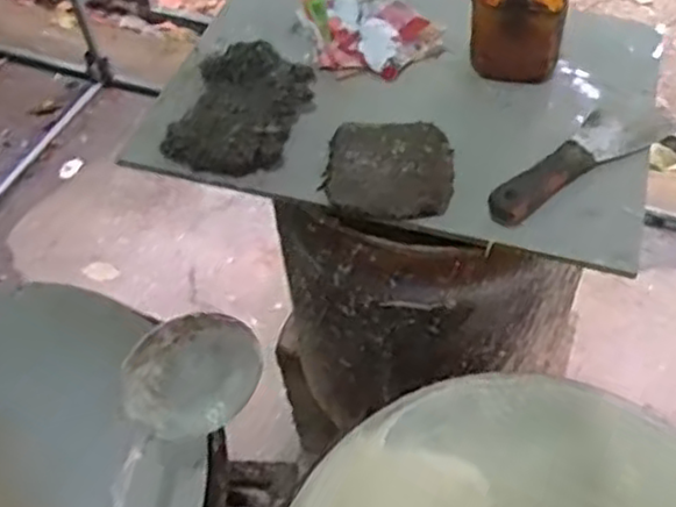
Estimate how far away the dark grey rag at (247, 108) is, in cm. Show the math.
Endpoints: (269, 43), (201, 172)
True size ≈ 14.1 cm
Apparent size = √((269 − 201)² + (172 − 43)²) = 146 px
Focal length ≈ 780 px
Depth = focal length × true size ÷ apparent size = 780 × 14.1 ÷ 146 = 75.3 cm
